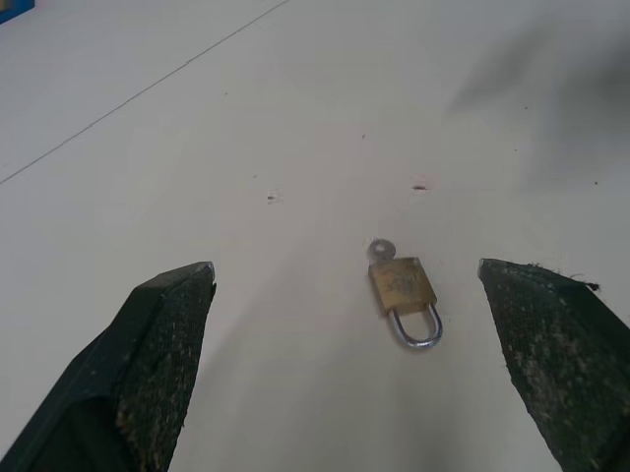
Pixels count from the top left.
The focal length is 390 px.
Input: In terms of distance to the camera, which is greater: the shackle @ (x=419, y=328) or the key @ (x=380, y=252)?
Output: the key
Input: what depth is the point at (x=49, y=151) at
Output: ~26.0cm
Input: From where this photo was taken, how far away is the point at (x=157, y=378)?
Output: ~6.7cm
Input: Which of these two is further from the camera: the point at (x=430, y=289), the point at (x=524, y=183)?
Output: the point at (x=524, y=183)
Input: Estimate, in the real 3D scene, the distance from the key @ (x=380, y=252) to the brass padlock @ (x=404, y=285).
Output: ~2.5cm
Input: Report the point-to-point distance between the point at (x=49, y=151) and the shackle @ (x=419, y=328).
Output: ~26.2cm
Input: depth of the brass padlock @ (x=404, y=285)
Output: ~16.8cm
